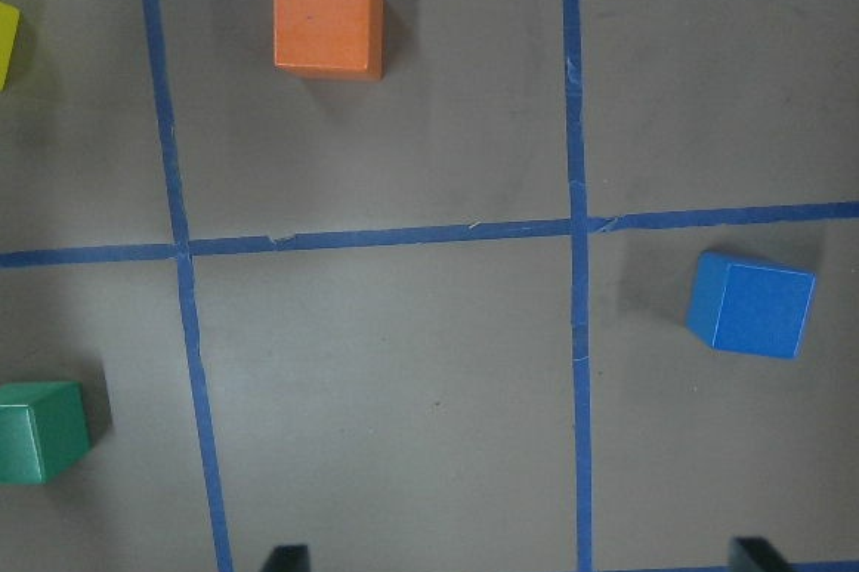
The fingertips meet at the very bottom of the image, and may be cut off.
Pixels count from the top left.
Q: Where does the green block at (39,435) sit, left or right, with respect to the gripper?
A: left
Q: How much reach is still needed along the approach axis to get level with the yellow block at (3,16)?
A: about 25.0 centimeters
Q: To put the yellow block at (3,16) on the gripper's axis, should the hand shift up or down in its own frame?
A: up
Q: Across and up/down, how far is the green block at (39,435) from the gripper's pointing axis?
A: 26.3 centimeters to the left, 4.3 centimeters down
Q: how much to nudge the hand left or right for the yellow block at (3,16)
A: 27.5 centimeters to the left
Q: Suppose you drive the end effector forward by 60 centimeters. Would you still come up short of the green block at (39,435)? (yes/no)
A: no
